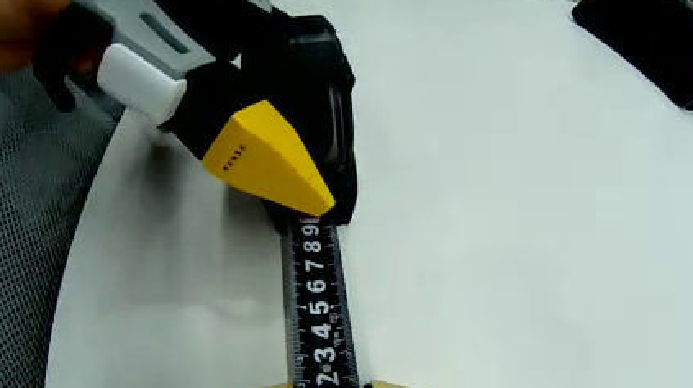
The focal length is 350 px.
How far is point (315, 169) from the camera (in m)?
0.129
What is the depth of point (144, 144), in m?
0.229
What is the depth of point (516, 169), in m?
0.186
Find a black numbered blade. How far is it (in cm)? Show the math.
Location: (317, 303)
Edges: (288, 330), (350, 322)
Span in pixels = sqrt((350 - 288)^2 + (330 - 322)^2) = 63 px
True span: about 2.3 cm
Distance = focal length * true span / span in pixels = 350 * 2.3 / 63 = 12.8 cm
